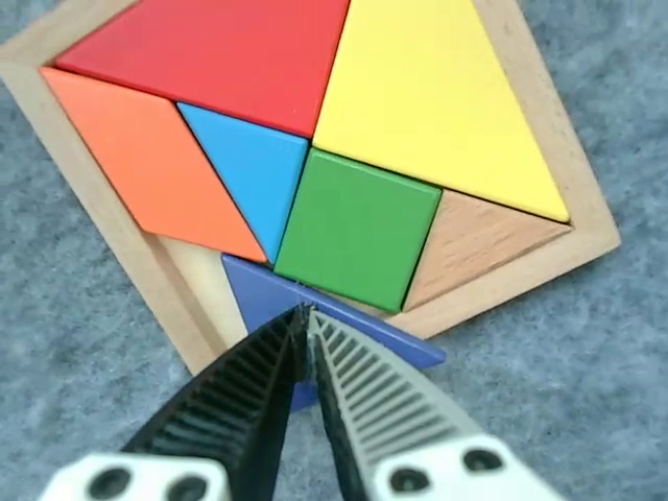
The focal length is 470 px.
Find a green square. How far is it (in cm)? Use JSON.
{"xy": [355, 231], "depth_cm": 12.3}
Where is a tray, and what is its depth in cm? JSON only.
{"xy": [149, 262], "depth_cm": 13.0}
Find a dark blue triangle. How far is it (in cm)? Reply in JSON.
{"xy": [391, 336], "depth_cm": 12.7}
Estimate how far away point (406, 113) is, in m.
0.116
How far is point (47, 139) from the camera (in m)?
0.125
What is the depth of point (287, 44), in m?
0.115
